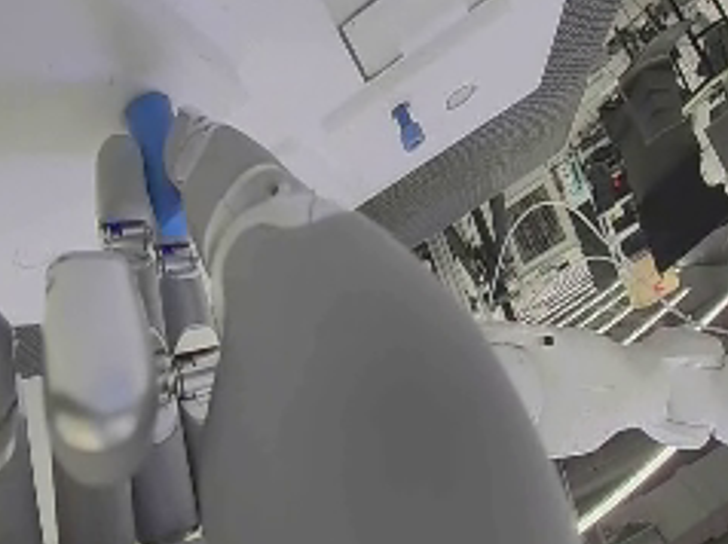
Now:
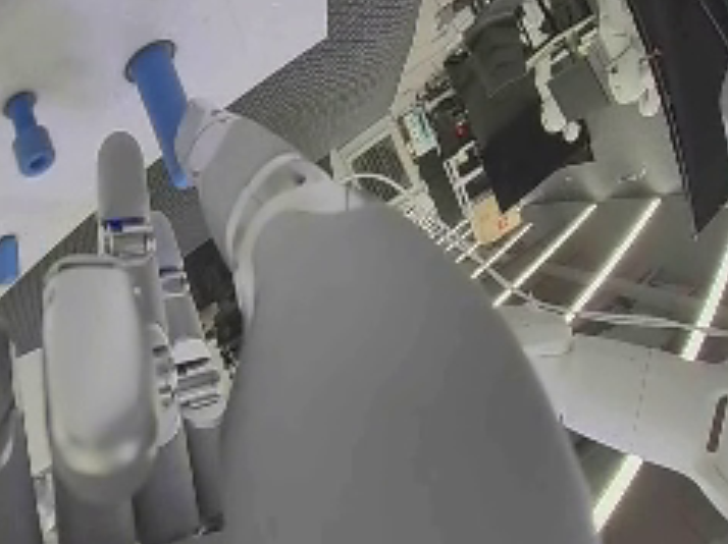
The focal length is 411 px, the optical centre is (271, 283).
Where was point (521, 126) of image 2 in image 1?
[679, 178]
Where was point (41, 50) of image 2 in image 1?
[419, 76]
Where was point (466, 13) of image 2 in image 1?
[621, 57]
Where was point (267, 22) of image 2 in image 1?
[514, 76]
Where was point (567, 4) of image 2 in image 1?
[721, 44]
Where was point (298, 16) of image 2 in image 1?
[529, 72]
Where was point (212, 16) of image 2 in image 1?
[492, 70]
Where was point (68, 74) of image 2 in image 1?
[421, 94]
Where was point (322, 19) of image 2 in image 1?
[541, 74]
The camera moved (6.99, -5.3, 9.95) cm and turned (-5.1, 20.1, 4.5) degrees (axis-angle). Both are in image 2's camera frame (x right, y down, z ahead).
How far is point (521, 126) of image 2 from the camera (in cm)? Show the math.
Same point in image 1: (679, 178)
Lens distortion: too large to triangulate
Estimated depth ~ 220.7 cm
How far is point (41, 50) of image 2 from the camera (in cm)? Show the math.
Same point in image 1: (419, 76)
Lens distortion: too large to triangulate
Estimated depth ~ 10.8 cm
